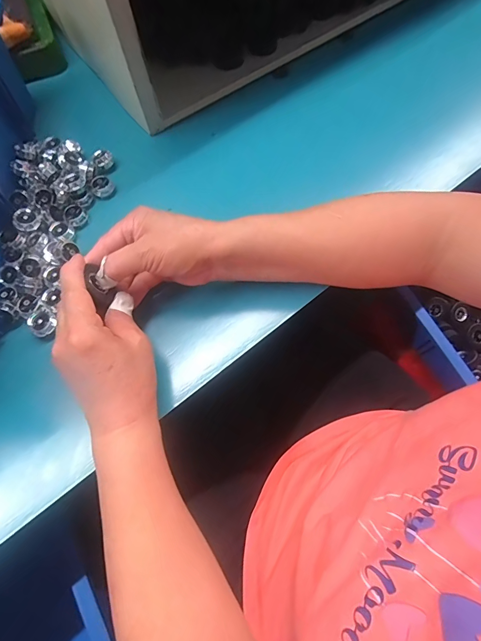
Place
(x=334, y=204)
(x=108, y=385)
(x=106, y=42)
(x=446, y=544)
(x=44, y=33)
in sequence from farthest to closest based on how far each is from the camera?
1. (x=44, y=33)
2. (x=106, y=42)
3. (x=334, y=204)
4. (x=108, y=385)
5. (x=446, y=544)

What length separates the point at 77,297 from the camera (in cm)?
27.2

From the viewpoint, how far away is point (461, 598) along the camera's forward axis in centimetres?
17.7

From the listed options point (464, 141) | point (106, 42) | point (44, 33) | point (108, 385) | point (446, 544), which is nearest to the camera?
point (446, 544)

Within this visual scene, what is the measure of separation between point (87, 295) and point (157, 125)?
0.276 m

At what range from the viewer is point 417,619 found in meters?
0.186

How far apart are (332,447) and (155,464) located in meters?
0.223

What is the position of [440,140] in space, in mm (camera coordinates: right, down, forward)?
(605, -545, 1092)

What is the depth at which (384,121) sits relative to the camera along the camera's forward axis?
969 mm

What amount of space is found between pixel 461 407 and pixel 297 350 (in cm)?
30.9

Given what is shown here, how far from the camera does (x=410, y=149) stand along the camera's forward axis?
1113 mm

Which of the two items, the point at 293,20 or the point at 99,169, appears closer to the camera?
the point at 99,169

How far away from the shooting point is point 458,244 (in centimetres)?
27.9

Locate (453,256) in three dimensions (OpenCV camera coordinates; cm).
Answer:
(16.8, -5.1, 28.5)

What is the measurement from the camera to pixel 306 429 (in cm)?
52.2

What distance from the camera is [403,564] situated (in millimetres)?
211

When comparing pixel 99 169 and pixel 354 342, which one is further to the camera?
pixel 354 342

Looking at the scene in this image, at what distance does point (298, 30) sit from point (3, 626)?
907mm

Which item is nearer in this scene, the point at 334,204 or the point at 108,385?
the point at 108,385

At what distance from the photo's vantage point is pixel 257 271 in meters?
0.320

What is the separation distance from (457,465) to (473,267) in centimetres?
15.0

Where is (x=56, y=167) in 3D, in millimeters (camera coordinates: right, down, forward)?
(-214, -179, 421)

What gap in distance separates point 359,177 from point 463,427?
45.53 inches
